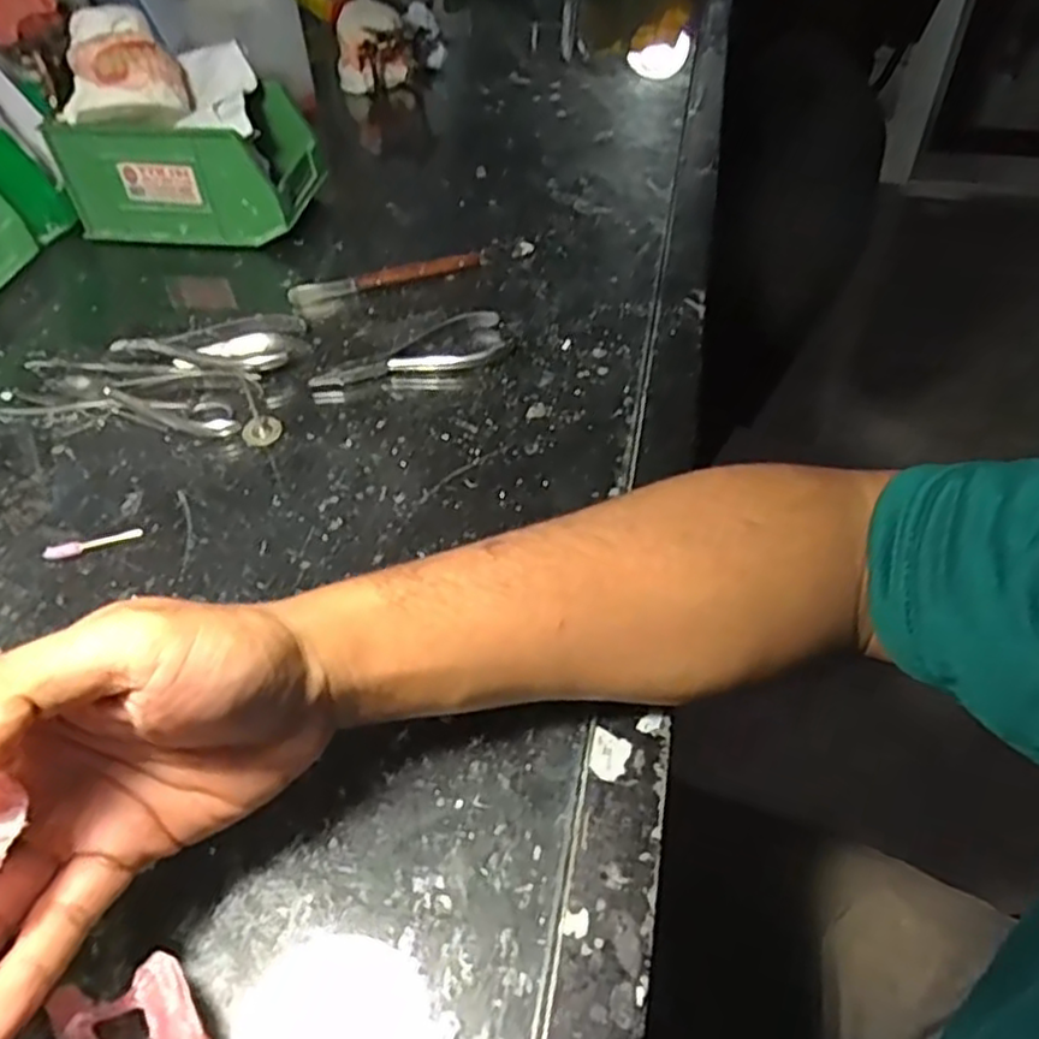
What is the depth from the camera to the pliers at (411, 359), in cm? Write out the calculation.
Edges: (313, 393), (499, 314)
Physical size across the line of sight ≈ 12.5 cm
Size in pixels = √((499 − 313)² + (393 − 314)²) = 202 px
Focal length ≈ 820 px
Depth = focal length × physical size / size in pixels = 820 × 12.5 / 202 = 50.7 cm
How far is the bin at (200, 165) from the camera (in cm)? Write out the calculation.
Edges: (70, 200), (322, 155)
Physical size across the line of sight ≈ 19.6 cm
Size in pixels = √((322 − 70)² + (200 − 155)²) = 256 px
Depth = focal length × physical size / size in pixels = 820 × 19.6 / 256 = 62.8 cm
